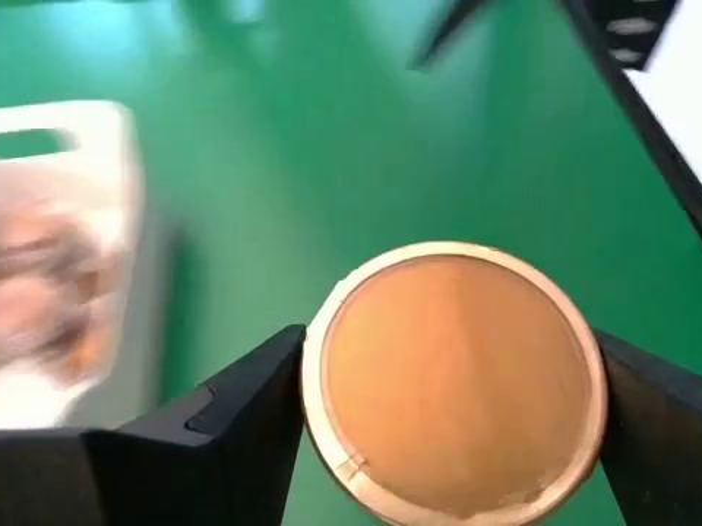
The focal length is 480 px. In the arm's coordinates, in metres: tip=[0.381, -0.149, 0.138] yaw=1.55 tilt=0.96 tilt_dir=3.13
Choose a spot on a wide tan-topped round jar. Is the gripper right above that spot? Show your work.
Wide tan-topped round jar: pixel (455, 382)
Spot straight below the gripper: (429, 350)
Error right in the picture: about 0.003 m
Error up in the picture: about -0.014 m
Picture right, in the arm's axes = (cos(yaw), sin(yaw)) = (cos(1.55), sin(1.55)) = (0.021, 1.000)
Picture up, in the arm's axes = (-sin(yaw), cos(yaw)) = (-1.000, 0.021)
Move = error right * picture right + error up * picture up = 0.003 * (0.021, 1.000) + (-0.014) * (-1.000, 0.021) = (0.014, 0.003) m
New position = tip + move = (0.381, -0.149) + (0.014, 0.003) = (0.395, -0.146) m
Length of the move = sqrt(0.014^2 + 0.003^2) = 0.014 m
Lined up (within 0.02 m)? 0.014 < 0.02, so yes
